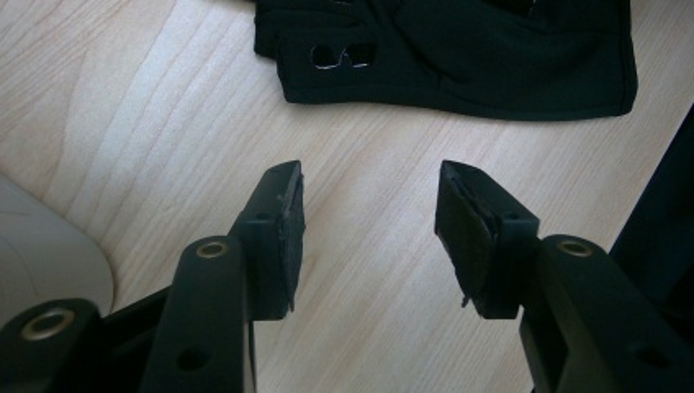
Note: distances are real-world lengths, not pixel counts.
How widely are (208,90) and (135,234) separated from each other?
0.233 ft

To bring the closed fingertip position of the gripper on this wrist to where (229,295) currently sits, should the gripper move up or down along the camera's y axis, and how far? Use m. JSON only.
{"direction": "down", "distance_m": 0.022}

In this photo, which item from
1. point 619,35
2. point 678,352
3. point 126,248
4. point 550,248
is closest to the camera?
point 678,352

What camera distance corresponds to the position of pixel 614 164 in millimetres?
188

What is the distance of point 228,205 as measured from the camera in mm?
158

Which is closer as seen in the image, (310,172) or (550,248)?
(550,248)

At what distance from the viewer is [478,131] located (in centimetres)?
17.8

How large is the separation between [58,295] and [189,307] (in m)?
0.08

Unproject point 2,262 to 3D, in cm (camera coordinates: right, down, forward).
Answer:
(-8.6, 1.6, 8.8)

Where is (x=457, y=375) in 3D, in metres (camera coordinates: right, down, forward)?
(0.052, 0.085, 0.167)

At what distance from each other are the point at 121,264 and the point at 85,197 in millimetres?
32

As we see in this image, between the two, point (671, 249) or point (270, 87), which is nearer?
point (270, 87)

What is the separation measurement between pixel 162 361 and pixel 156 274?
116mm

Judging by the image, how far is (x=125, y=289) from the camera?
5.87 inches

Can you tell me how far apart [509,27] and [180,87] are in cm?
15.9

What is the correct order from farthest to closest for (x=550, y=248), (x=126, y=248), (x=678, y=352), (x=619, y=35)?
1. (x=619, y=35)
2. (x=126, y=248)
3. (x=550, y=248)
4. (x=678, y=352)

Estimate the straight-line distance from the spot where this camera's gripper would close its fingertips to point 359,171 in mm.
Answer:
61

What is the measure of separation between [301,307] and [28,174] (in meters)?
0.13

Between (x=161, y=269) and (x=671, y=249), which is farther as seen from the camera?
(x=671, y=249)

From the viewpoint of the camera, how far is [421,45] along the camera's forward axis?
0.16 metres

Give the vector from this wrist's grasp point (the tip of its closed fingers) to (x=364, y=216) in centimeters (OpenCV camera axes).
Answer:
(0.3, 1.4, 5.9)

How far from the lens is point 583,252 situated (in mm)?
72

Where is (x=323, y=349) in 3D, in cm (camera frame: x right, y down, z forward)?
(-1.1, 6.9, 15.9)

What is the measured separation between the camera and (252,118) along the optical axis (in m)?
0.16

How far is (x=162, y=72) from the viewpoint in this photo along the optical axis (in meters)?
0.16

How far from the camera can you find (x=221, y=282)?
0.217 feet

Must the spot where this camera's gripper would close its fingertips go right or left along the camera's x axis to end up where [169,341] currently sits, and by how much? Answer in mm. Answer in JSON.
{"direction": "left", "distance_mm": 32}
